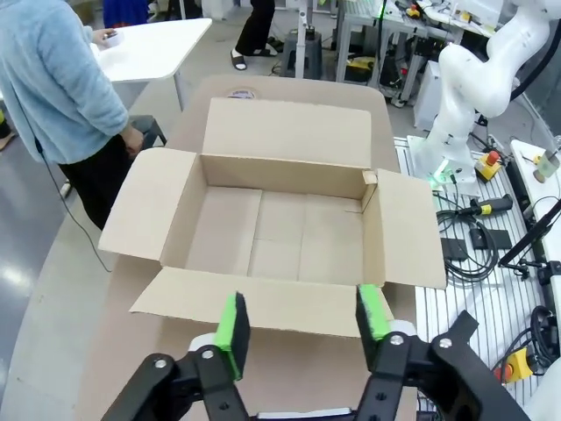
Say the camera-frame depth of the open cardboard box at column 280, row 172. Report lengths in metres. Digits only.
0.635
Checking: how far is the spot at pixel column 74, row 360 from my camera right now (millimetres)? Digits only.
1193
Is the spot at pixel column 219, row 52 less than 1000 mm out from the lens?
No
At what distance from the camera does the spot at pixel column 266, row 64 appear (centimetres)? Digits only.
256.9
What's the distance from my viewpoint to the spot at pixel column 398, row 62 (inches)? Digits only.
93.2
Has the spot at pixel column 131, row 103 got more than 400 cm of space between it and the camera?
No
